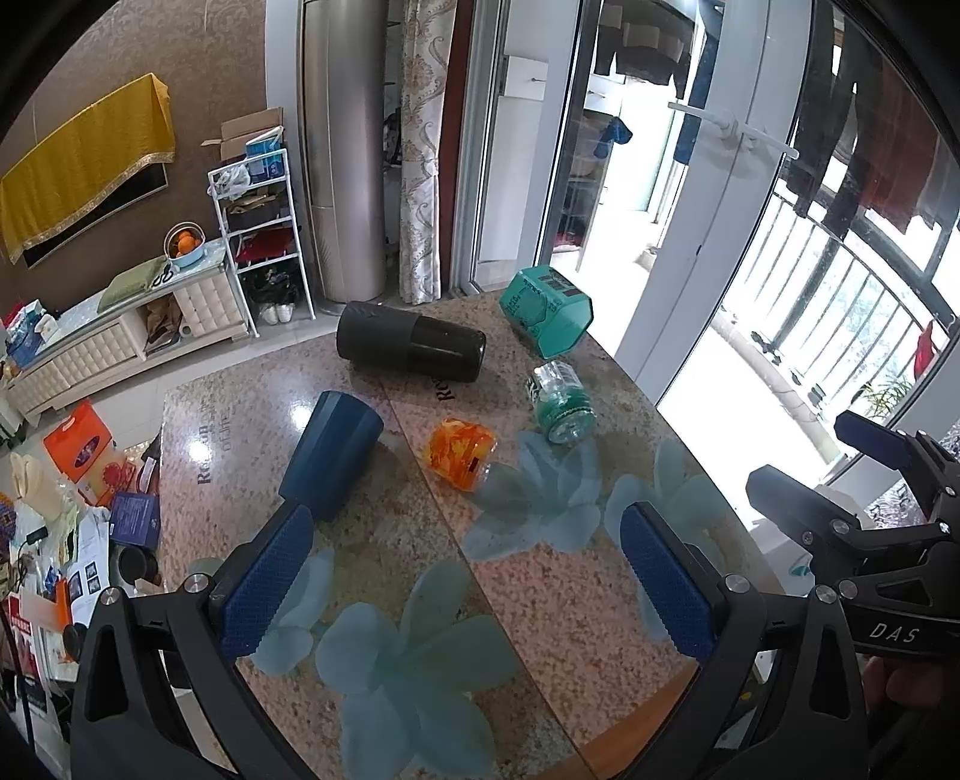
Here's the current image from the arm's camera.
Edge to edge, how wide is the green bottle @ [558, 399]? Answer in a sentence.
Edge to edge, the green bottle @ [558, 399] spans 2.5 in.

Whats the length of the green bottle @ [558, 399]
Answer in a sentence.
Along its longest axis, the green bottle @ [558, 399] measures 3.8 in.

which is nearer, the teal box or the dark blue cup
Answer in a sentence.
Out of the teal box and the dark blue cup, closest to the camera is the dark blue cup.

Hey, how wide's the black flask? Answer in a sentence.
From the image, the width of the black flask is estimated at 2.8 in.

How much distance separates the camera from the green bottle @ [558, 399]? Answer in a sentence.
The camera is separated from the green bottle @ [558, 399] by 15.1 in.

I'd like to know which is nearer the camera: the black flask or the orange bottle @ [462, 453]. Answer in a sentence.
Of the orange bottle @ [462, 453] and the black flask, the one nearer the lens is the orange bottle.

